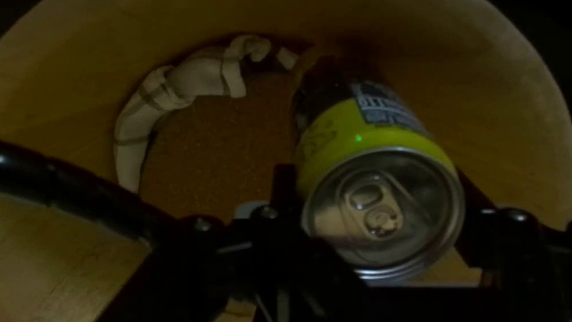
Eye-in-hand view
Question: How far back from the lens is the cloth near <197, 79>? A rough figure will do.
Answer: 25 cm

